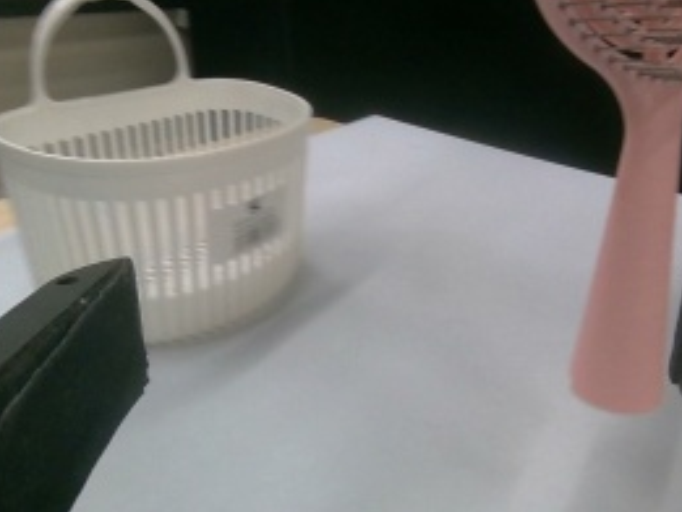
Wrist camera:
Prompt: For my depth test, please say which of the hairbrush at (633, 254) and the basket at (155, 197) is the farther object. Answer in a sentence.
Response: Between the hairbrush at (633, 254) and the basket at (155, 197), the greater distance from the camera belongs to the basket.

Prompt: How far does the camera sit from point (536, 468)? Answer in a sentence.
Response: Relative to the camera, point (536, 468) sits at a depth of 23.0 centimeters.

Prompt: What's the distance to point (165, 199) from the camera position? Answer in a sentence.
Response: The camera depth at point (165, 199) is 24.2 centimeters.

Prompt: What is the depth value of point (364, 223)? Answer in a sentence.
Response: Point (364, 223) has a depth from the camera of 41.1 centimeters.

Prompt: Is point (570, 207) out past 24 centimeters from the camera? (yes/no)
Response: yes

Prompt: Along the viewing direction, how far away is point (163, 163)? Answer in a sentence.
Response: Point (163, 163) appears at a camera distance of 23.3 centimeters.

